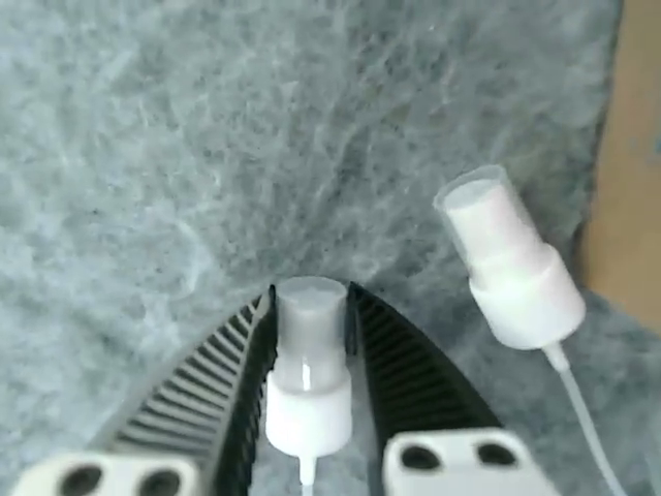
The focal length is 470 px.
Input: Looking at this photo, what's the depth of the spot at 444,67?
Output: 0.108m
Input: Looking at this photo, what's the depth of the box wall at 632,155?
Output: 0.096m
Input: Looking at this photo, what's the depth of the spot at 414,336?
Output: 0.109m
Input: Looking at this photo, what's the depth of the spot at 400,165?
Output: 0.114m
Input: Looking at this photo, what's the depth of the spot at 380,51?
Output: 0.107m
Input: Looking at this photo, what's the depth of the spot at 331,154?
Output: 0.114m
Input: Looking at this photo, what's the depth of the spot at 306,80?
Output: 0.109m
